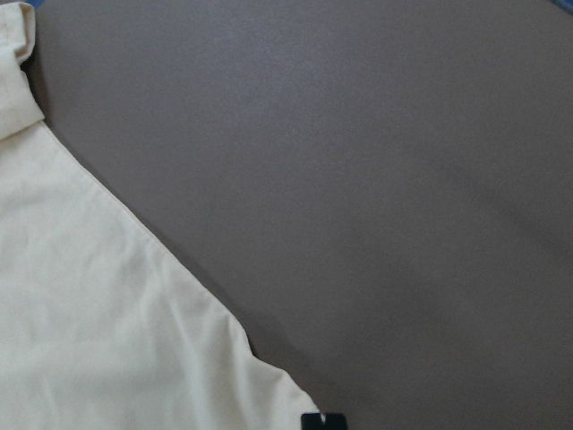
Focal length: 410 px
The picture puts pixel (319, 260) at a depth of 18.1 cm.
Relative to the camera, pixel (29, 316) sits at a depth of 20.6 cm.
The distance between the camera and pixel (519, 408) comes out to 15.3 cm.
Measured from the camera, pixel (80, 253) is 20.7 cm away.
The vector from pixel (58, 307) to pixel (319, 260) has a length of 13.1 cm.
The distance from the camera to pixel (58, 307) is 20.3 cm.
